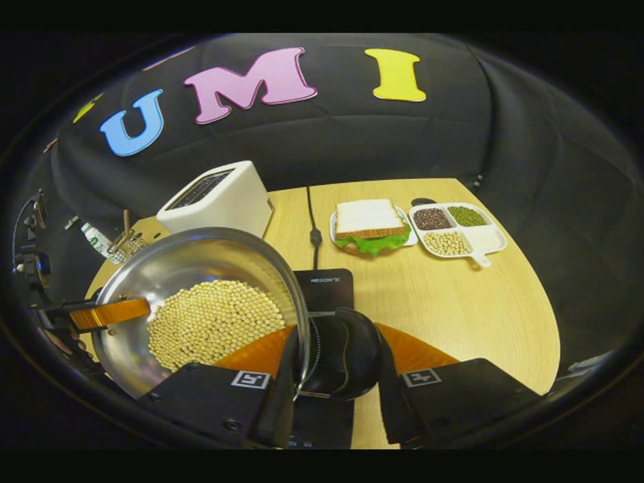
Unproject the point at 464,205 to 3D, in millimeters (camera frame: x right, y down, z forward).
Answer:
(289, -91, 338)

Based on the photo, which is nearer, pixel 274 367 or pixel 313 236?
pixel 274 367

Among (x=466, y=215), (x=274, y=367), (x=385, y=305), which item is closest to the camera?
(x=274, y=367)

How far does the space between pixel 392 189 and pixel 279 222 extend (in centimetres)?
25.9

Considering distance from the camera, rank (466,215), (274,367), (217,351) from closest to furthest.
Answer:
1. (274,367)
2. (217,351)
3. (466,215)

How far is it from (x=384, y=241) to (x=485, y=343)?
0.22 meters

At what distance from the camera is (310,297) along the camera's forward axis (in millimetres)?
212

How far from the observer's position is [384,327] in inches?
4.84

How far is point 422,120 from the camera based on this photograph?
17.65 inches

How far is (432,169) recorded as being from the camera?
0.58 m

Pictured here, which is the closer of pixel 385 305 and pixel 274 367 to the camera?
pixel 274 367

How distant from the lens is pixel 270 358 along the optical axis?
3.44 inches

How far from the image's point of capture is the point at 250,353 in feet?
0.30

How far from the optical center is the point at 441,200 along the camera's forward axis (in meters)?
0.38

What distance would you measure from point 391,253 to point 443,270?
0.08 meters

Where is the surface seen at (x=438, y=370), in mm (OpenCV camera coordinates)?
(48, 60, 57)

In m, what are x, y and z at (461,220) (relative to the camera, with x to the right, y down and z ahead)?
(0.250, -0.050, 0.306)

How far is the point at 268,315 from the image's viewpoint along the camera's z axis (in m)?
0.18

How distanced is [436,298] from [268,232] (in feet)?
1.02

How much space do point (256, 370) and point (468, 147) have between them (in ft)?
2.69

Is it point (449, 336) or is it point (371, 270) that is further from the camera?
point (371, 270)

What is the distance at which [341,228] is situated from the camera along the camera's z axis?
0.29 m

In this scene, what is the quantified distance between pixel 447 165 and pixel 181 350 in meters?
0.84
